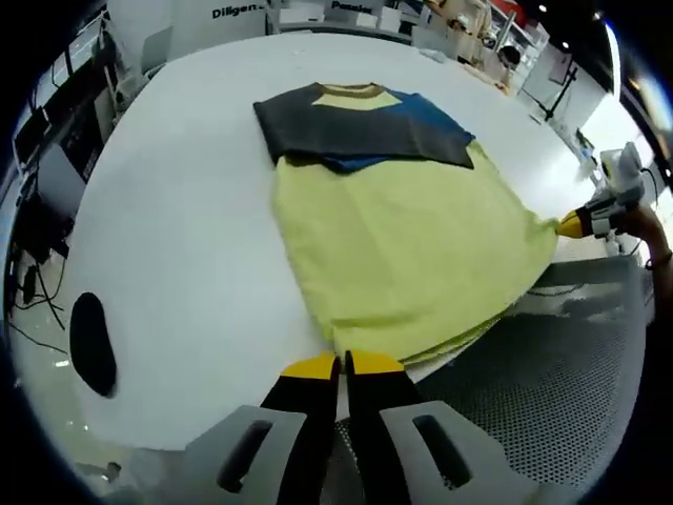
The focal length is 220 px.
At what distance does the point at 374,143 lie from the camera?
9.80 inches

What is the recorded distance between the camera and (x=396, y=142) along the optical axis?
261 mm

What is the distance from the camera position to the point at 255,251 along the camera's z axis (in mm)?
177

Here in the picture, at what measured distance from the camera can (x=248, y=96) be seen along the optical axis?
0.286 m

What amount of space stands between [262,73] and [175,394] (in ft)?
1.797

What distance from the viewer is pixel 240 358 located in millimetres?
140

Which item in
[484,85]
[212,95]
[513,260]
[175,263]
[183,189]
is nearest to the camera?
[175,263]

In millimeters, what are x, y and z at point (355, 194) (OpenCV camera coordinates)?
(14, -57, 214)

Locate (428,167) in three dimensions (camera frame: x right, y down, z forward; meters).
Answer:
(0.110, -0.107, 0.254)

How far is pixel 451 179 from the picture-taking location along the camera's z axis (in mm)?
254

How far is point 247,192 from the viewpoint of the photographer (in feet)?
0.660

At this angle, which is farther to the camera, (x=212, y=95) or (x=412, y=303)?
(x=212, y=95)

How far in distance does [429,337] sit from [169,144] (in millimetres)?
387

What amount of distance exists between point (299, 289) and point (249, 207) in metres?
0.092

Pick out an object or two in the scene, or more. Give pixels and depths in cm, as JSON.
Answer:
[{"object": "white table", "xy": [179, 221], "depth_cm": 17.7}, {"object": "yellow shirt", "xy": [405, 247], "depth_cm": 19.5}]

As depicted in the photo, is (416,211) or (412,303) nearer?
(412,303)

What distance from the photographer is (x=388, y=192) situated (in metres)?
0.223

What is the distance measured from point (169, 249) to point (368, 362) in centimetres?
19.4
